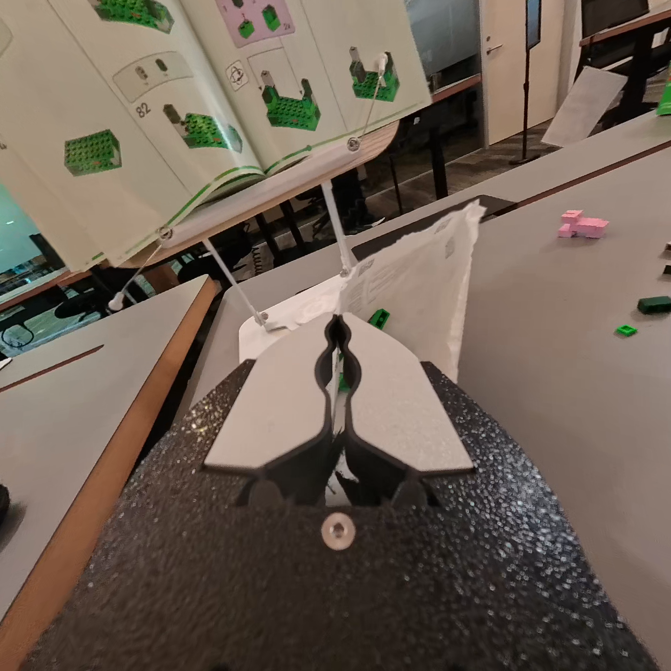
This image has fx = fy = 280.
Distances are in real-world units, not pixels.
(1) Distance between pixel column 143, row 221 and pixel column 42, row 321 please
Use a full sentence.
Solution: Pixel column 143, row 221 and pixel column 42, row 321 are 445.5 centimeters apart.
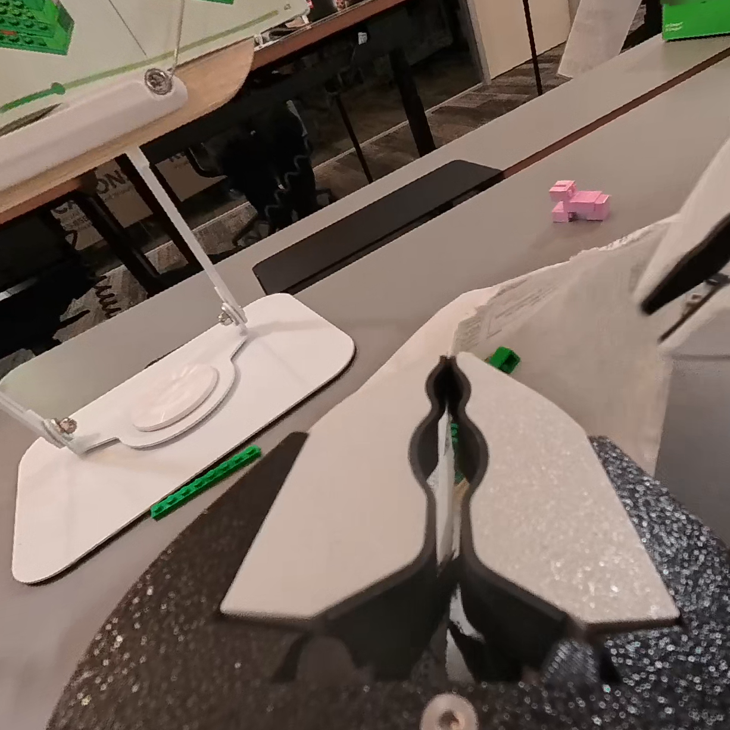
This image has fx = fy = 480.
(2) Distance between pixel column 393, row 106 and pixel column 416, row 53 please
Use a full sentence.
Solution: Pixel column 393, row 106 and pixel column 416, row 53 are 39.8 centimeters apart.
